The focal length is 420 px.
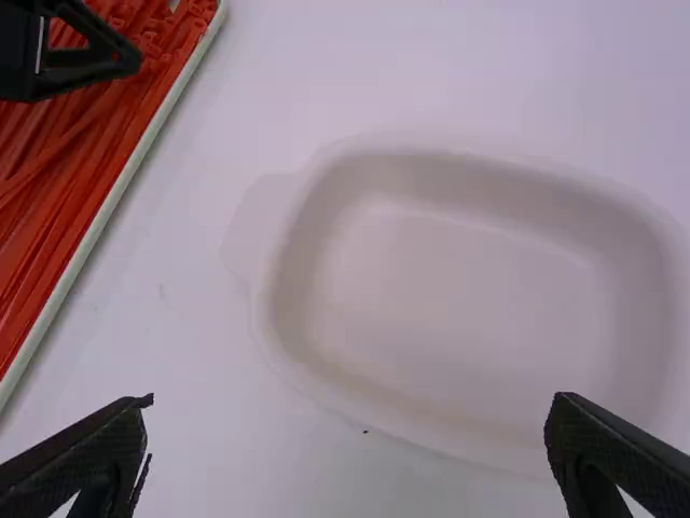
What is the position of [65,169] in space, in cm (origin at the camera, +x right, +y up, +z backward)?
(-18.4, 6.2, -27.4)

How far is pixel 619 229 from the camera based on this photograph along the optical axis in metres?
0.213

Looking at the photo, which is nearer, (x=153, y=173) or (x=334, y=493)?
(x=334, y=493)

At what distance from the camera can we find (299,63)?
309 mm

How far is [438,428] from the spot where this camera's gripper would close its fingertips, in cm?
9.6

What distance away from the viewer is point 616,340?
209 mm

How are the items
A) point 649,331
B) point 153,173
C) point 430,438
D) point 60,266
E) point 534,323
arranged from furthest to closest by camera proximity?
point 153,173, point 60,266, point 534,323, point 649,331, point 430,438

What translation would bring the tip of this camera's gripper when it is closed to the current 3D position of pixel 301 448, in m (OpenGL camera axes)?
(-0.023, -0.058, -0.117)

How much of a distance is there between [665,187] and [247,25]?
31.2cm

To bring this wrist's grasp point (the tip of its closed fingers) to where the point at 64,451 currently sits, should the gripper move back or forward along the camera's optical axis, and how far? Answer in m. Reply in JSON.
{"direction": "back", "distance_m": 0.026}

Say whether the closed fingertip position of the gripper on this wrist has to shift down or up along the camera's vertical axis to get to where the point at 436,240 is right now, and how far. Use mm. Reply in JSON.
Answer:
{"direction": "up", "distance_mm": 49}

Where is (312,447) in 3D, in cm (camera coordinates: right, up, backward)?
(-1.7, -9.2, -21.2)

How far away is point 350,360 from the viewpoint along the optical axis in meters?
0.223

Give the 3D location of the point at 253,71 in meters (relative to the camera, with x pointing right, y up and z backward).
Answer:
(-0.068, 0.142, -0.310)

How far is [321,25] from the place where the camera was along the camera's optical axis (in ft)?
1.056

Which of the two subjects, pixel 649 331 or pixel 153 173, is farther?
pixel 153 173

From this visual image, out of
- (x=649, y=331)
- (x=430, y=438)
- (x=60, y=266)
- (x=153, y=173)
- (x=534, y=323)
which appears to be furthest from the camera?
(x=153, y=173)

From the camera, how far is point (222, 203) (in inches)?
10.63

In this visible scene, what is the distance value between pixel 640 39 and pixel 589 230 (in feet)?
0.557

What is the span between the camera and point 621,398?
0.634 feet

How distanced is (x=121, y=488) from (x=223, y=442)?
140 millimetres

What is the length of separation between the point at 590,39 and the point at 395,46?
0.136 metres

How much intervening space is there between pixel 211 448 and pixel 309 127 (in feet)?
0.671

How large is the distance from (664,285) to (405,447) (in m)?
0.143

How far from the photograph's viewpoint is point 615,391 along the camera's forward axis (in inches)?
7.80

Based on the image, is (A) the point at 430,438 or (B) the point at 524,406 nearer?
(A) the point at 430,438

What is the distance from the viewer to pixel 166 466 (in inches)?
8.44
